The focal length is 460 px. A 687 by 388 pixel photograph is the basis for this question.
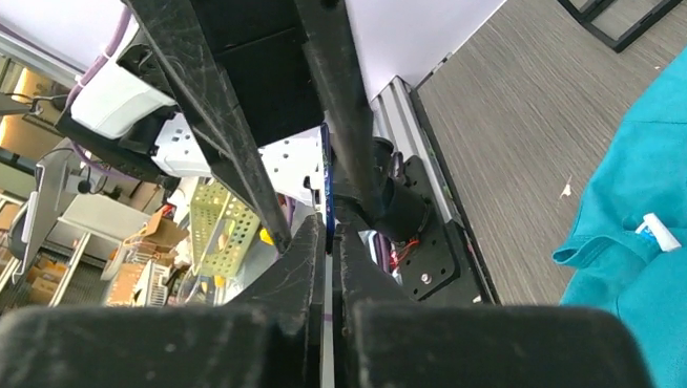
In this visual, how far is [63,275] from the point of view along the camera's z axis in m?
3.833

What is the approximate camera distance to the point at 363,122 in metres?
0.164

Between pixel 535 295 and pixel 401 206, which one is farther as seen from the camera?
pixel 401 206

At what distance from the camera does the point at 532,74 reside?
0.505 metres

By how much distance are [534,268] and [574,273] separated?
3.7 cm

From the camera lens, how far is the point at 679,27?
1.262ft

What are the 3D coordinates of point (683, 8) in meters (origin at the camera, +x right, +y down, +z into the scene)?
(0.296, -0.162, 0.389)

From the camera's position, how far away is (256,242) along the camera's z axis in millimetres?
916

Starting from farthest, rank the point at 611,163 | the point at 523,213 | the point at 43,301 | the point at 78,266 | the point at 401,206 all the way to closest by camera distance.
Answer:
the point at 78,266, the point at 43,301, the point at 401,206, the point at 523,213, the point at 611,163

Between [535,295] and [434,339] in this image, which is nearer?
[434,339]

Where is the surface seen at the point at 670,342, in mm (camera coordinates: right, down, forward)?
(175, 79, 244)

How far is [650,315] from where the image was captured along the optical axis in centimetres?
26.2

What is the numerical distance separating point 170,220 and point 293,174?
3988 millimetres

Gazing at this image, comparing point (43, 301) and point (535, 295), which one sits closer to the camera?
point (535, 295)

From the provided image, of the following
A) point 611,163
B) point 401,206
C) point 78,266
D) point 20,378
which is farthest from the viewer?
point 78,266

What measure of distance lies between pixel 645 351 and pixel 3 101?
0.808 metres

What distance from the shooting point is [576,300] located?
344mm

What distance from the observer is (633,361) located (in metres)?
0.033

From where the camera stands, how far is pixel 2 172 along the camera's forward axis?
3850 mm

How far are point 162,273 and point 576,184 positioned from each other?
2.964 meters

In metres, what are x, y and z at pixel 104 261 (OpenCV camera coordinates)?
(-2.323, 0.656, 4.386)

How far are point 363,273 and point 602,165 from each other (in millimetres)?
354
